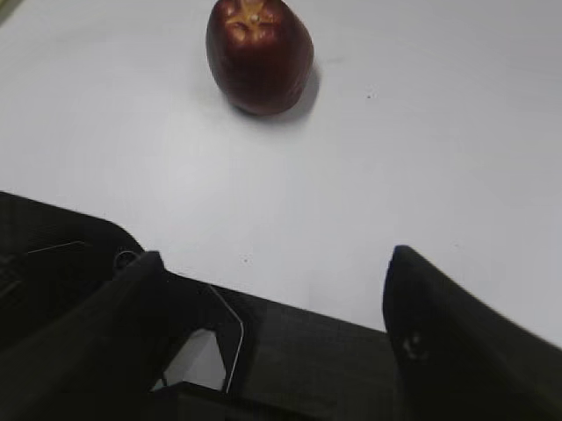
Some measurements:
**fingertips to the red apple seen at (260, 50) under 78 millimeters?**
No.

